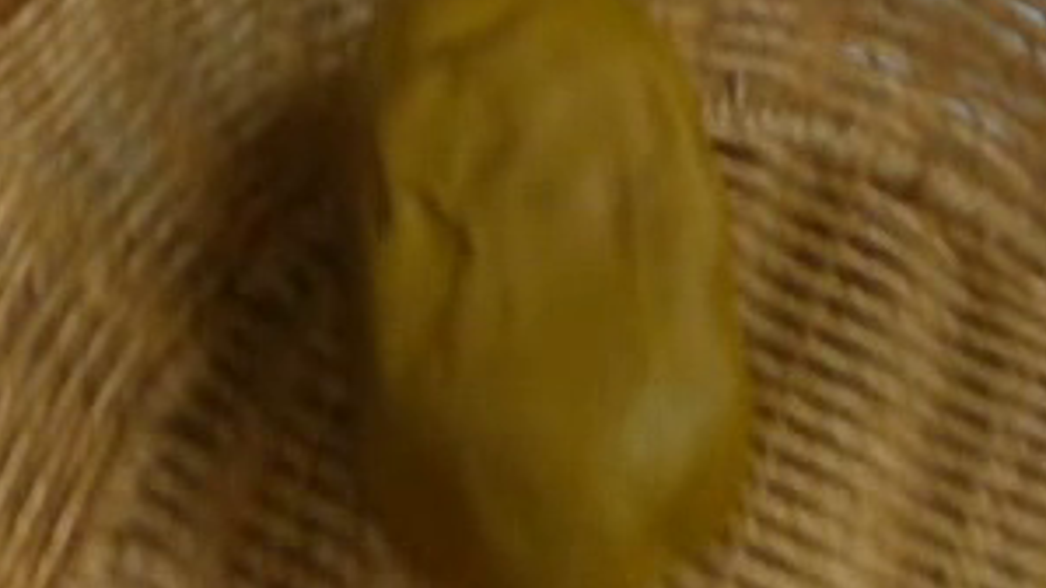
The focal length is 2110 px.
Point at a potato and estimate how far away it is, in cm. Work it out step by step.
Position in the image: (547, 292)
Opposite edges: (362, 295), (740, 288)
Size in pixels = √((740 − 362)² + (295 − 288)²) = 378 px
Real size ≈ 4.8 cm
Distance = focal length × real size ÷ size in pixels = 2110 × 4.8 ÷ 378 = 26.8 cm
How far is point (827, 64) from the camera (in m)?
0.330
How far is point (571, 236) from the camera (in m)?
0.265
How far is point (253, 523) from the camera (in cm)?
30.9
